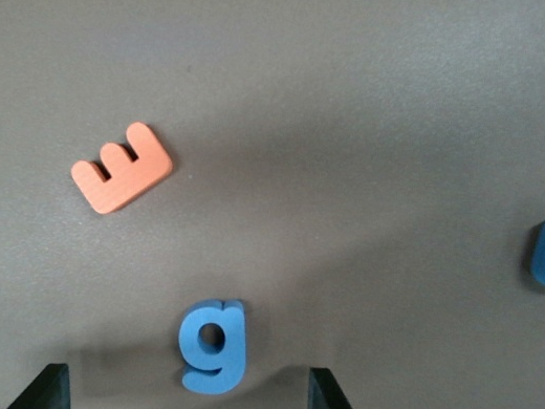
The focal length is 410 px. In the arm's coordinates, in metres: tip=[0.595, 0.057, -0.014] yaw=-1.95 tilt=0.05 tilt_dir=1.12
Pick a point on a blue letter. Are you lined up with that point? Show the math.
Blue letter: at (215, 367)
Going straight down, the gripper lands at: (189, 386)
Gap right in the picture ≈ 0.011 m
Gap up in the picture ≈ 0.015 m
Picture right, in the arm's axes = (cos(yaw), sin(yaw)) = (cos(-1.95), sin(-1.95)) = (-0.370, -0.929)
Picture up, in the arm's axes = (-sin(yaw), cos(yaw)) = (0.929, -0.370)
Move = gap right × picture right + gap up × picture up = 0.011 × (-0.370, -0.929) + 0.015 × (0.929, -0.370) = (0.010, -0.016) m
New position = tip + move = (0.595, 0.057) + (0.010, -0.016) = (0.605, 0.041) m
Distance to move = √(0.010² + (-0.016)²) = 0.019 m
Lined up (within 0.02 m)? 0.019 < 0.02, so yes
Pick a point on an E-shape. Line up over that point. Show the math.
E-shape: at (133, 176)
Going straight down, the gripper lands at: (189, 386)
Gap right in the picture ≈ -0.015 m
Gap up in the picture ≈ 0.084 m
Picture right, in the arm's axes = (cos(yaw), sin(yaw)) = (cos(-1.95), sin(-1.95)) = (-0.370, -0.929)
Picture up, in the arm's axes = (-sin(yaw), cos(yaw)) = (0.929, -0.370)
Move = gap right × picture right + gap up × picture up = -0.015 × (-0.370, -0.929) + 0.084 × (0.929, -0.370) = (0.084, -0.017) m
New position = tip + move = (0.595, 0.057) + (0.084, -0.017) = (0.679, 0.040) m
Distance to move = √(0.084² + (-0.017)²) = 0.086 m
Lined up already (within 0.02 m)? 0.086 ≥ 0.02, so no
